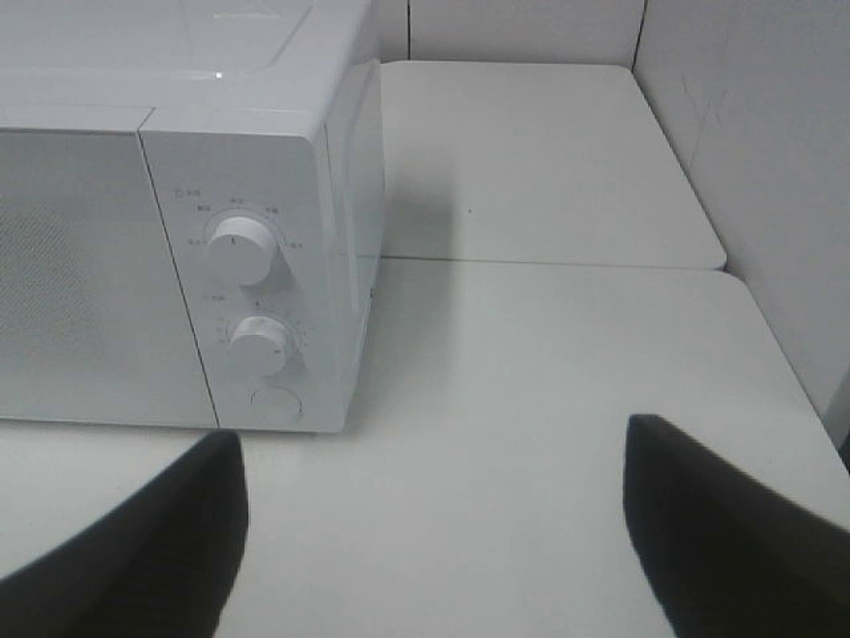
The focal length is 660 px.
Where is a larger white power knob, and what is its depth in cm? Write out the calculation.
Location: (243, 249)
Edges: (228, 282), (255, 221)
Span in pixels = sqrt((255 - 228)**2 + (282 - 221)**2) = 67 px
Physical span ~ 4.0 cm
Distance from the camera = focal length * physical span / span in pixels = 660 * 4.0 / 67 = 39.4 cm
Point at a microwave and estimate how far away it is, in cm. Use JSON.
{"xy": [193, 146], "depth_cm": 35.2}
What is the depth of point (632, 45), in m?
1.083
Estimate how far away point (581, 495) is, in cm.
47.4
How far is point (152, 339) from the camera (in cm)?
43.9
